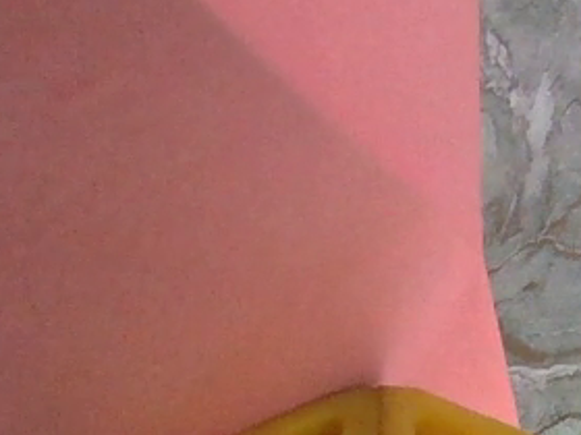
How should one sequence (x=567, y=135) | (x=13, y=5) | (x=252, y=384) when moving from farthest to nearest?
(x=567, y=135) > (x=252, y=384) > (x=13, y=5)

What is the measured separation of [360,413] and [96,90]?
43mm

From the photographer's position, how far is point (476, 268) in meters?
0.103

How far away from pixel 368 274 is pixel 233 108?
27mm

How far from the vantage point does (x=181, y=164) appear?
0.069 metres

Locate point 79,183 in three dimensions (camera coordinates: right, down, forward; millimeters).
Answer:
(-16, -3, 64)

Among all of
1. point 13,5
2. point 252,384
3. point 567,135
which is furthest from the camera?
point 567,135

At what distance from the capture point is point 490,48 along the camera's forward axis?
0.305ft

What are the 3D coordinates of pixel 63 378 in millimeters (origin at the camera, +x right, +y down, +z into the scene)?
(-18, 13, 68)

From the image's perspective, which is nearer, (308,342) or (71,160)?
(71,160)

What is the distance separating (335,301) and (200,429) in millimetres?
18

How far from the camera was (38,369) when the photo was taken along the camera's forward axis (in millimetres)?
67

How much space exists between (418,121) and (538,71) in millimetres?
24

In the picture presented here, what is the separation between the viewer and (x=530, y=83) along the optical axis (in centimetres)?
10.0

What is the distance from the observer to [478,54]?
9.2cm

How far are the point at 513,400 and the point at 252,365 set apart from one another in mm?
54

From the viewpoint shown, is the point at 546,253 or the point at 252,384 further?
the point at 546,253

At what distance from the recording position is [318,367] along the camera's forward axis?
0.088m

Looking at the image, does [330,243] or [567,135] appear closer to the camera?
[330,243]

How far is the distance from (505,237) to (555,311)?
0.022 meters

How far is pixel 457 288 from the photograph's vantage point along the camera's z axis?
0.101 metres

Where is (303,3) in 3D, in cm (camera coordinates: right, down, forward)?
(0.1, -1.9, 7.2)

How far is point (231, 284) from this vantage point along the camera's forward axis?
77 mm
